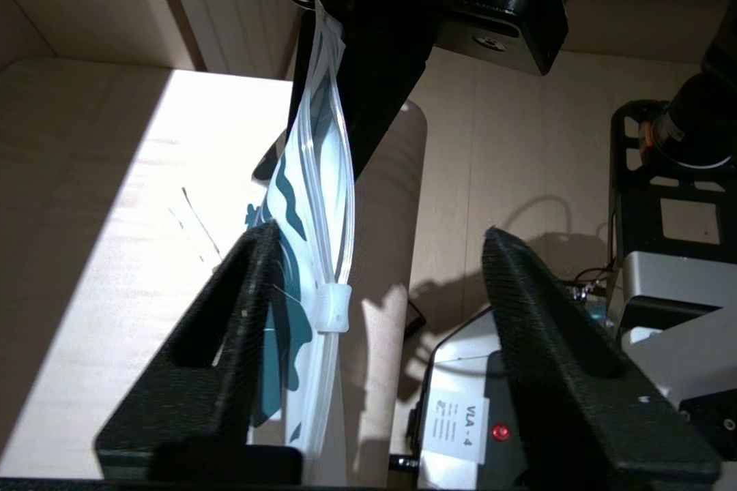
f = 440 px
Prompt: how wide is the label at (455,427), more than 8 inches? Reply YES or NO.
Response: NO

Prompt: please estimate depth for the label at (455,427)
Response: 28.6 inches

